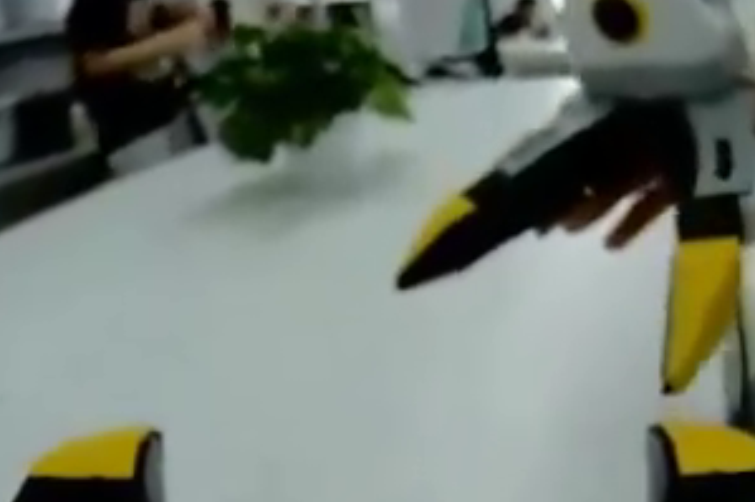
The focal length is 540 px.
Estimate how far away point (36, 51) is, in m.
2.222
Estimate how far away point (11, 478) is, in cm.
29.6
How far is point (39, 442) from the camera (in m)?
0.341
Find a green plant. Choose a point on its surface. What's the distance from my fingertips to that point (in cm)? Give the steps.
Where the fingertips would meet: at (408, 436), depth ≈ 11.6 cm
Green plant: at (279, 87), depth ≈ 81.8 cm
Ahead = object depth - fingertip depth = 81.8 - 11.6 = 70.2 cm
Right of the fingertips ≈ -18.2 cm
Down from the fingertips ≈ -21.2 cm
Total distance = √(ahead² + right² + down²) = √(70.2² + (-18.2)² + (-21.2)²) = 75.6 cm
